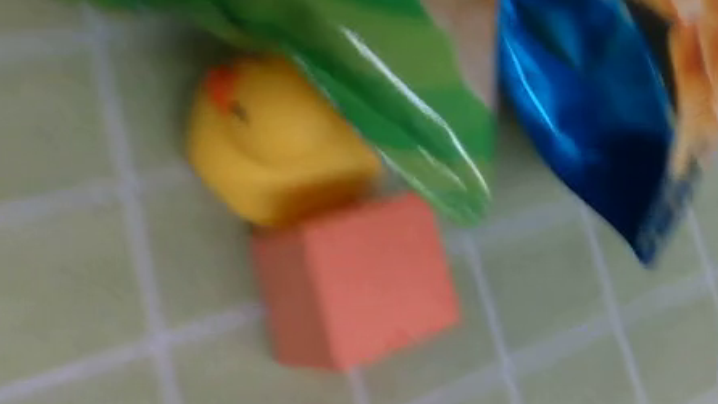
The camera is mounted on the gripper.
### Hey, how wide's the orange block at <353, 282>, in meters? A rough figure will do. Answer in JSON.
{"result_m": 0.05}

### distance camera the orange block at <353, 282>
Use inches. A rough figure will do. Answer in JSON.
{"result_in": 9}

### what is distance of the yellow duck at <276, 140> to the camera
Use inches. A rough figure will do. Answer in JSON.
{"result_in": 9}

